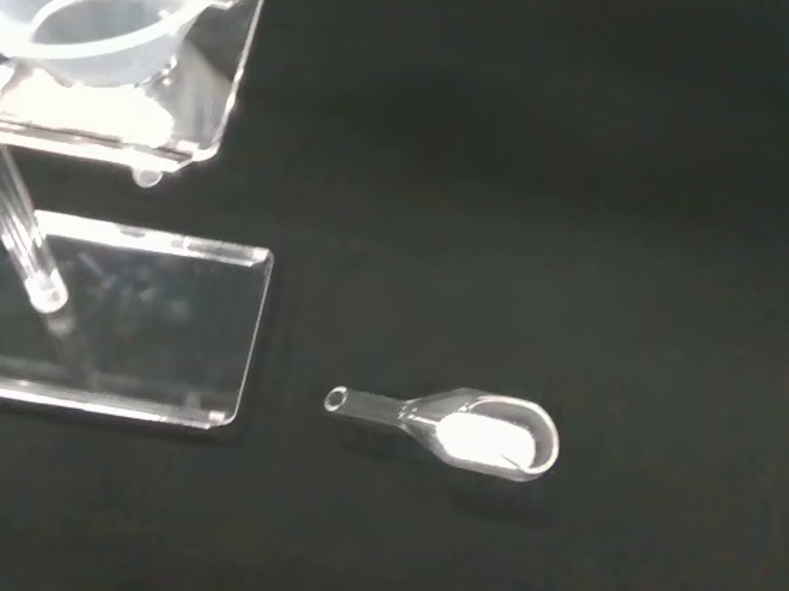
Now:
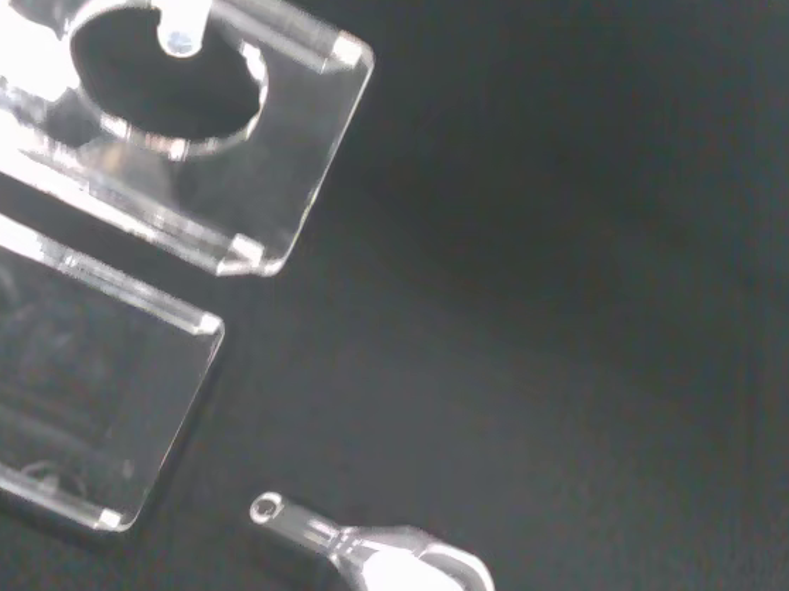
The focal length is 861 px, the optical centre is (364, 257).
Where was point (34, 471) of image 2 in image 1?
[152, 397]
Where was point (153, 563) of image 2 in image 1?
[259, 445]
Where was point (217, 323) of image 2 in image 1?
[265, 253]
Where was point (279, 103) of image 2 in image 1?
[201, 40]
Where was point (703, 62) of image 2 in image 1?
out of view
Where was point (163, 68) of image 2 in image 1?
hidden
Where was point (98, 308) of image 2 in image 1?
[167, 265]
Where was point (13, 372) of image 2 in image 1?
[114, 329]
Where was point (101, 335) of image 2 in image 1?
[174, 285]
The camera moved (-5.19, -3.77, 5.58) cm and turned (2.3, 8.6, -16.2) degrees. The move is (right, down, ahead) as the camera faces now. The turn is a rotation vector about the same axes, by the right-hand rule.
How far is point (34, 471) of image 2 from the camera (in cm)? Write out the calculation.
In image 1: (152, 397)
Lens distortion: small
Corrected for the turn = (152, 397) rotated by (-2.3, -8.6, 16.2) degrees = (-30, 353)
Disparity in y = 353 − 471 = -118 px
Pixels from centre = 353 − 257 = 96 px
Depth = (focal length × move down − pixels from centre × move ahead) ÷ disparity = (861 × (-3.77) − 96 × 5.58) ÷ (-118) = (-3245.97 − 535.68) ÷ (-118) = -3781.65 ÷ (-118) = 32.0 cm
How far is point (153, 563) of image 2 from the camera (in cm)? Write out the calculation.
In image 1: (259, 445)
Lens distortion: small
Corrected for the turn = (259, 445) rotated by (-2.3, -8.6, 16.2) degrees = (68, 431)
Disparity in y = 431 − 563 = -132 px
Pixels from centre = 431 − 257 = 174 px
Depth = (focal length × move down − pixels from centre × move ahead) ÷ disparity = (861 × (-3.77) − 174 × 5.58) ÷ (-132) = (-3245.97 − 970.92) ÷ (-132) = -4216.89 ÷ (-132) = 31.9 cm
